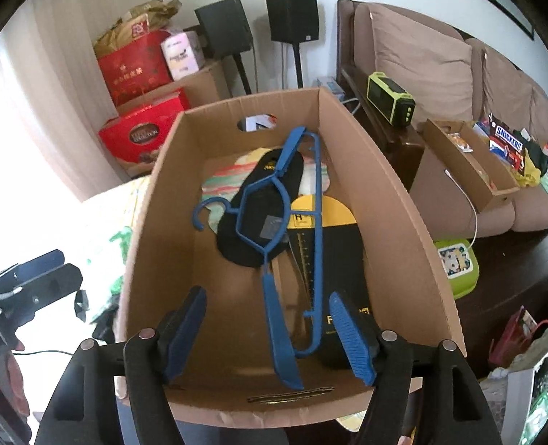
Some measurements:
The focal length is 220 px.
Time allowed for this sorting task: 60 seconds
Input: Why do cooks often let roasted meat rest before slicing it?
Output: Resting helps the meat hold on to its juices when it is cut.
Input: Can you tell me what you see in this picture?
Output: I see an open cardboard box holding a blue hanger and some flat printed items, with a sofa, more boxes and other household clutter around it.
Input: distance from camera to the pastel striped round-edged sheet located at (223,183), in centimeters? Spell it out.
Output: Thirty-four centimetres.
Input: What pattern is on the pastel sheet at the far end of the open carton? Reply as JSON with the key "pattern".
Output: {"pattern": "striped"}
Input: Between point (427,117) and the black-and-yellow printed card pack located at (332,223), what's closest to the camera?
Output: The black-and-yellow printed card pack located at (332,223).
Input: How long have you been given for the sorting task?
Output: I have been given 60 seconds for the sorting task.
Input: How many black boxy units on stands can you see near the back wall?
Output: Two
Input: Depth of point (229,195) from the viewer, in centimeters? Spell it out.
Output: Thirty-two centimetres.
